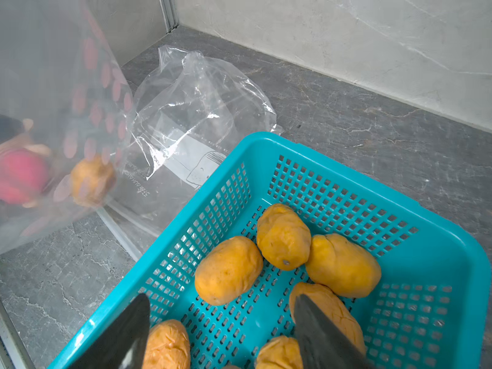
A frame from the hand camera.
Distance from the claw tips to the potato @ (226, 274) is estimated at 152 millimetres.
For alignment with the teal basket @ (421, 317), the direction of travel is right.
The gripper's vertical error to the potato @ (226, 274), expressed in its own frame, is 106 millimetres down.
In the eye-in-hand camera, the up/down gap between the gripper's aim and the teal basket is 106 millimetres down.
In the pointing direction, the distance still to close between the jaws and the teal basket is 63 millimetres.
